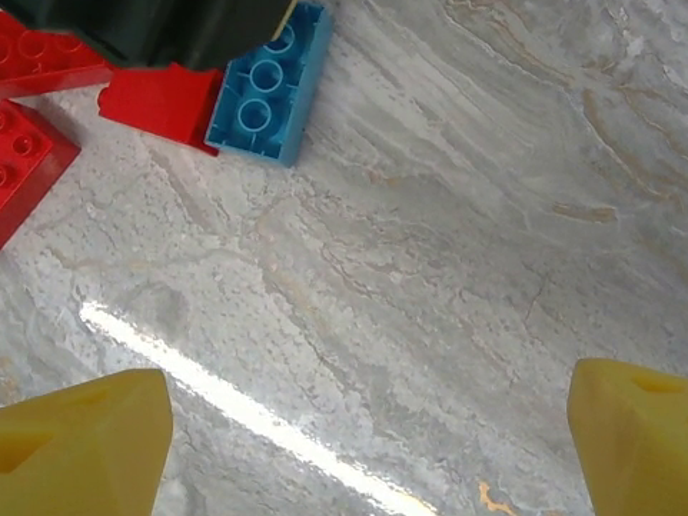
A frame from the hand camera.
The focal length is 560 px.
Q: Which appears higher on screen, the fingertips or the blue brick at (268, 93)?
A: the blue brick at (268, 93)
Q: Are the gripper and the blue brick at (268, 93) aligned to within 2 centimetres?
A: no
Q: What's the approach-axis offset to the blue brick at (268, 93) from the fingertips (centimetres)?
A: 14.2
